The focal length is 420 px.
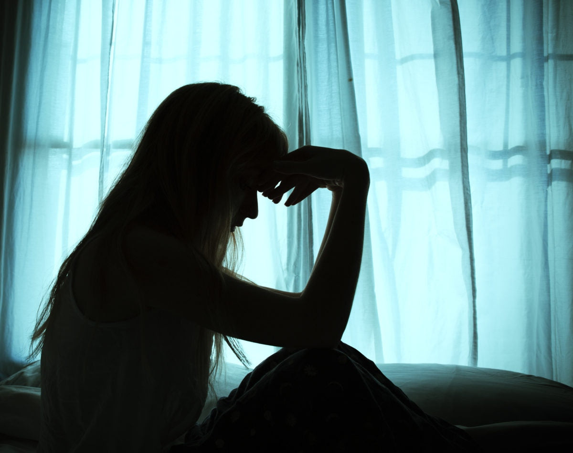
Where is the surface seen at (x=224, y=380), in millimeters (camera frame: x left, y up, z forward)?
(177, -438, 1184)

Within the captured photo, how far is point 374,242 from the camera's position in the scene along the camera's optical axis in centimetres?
162

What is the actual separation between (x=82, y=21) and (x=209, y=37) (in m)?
0.61

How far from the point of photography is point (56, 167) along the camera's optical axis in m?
1.85

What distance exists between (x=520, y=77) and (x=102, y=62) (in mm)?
1702

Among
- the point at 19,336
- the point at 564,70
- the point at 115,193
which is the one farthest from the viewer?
the point at 19,336

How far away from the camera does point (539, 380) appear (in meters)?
1.09

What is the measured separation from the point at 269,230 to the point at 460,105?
87 centimetres

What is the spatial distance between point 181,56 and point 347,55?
0.70 metres

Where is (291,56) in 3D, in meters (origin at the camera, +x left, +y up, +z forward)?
(-0.02, 0.68, 1.67)

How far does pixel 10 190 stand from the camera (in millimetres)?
1856

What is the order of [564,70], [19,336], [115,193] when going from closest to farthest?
[115,193] < [564,70] < [19,336]

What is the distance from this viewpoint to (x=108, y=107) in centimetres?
181

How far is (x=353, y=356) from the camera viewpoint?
78 cm

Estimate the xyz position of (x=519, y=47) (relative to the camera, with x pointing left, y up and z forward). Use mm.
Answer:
(-885, 681, 1583)

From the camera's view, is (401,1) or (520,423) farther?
(401,1)

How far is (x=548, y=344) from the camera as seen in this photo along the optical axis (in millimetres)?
1516

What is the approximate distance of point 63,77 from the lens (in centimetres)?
185

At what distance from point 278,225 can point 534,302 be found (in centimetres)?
100

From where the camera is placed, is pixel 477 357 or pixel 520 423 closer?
pixel 520 423

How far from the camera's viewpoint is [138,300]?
59 centimetres

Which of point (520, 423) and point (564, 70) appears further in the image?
point (564, 70)

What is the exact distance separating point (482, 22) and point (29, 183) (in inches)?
78.6
